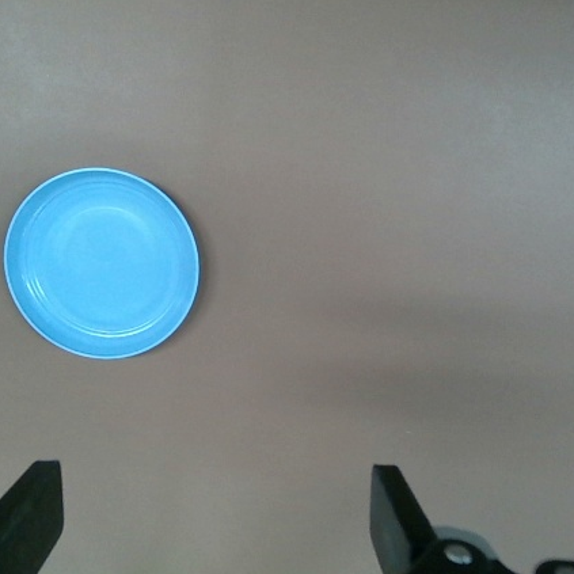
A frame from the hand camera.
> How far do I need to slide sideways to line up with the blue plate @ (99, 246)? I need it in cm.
14.9 left
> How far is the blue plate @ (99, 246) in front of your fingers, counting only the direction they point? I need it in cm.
39.5
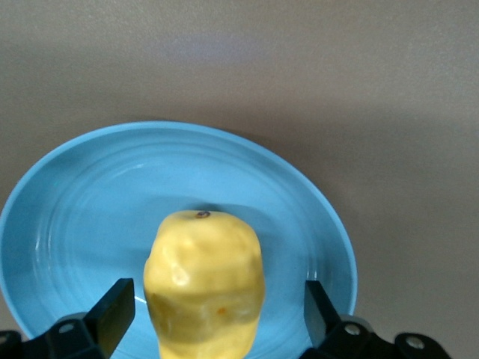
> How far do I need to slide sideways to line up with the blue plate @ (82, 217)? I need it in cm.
7.9 left
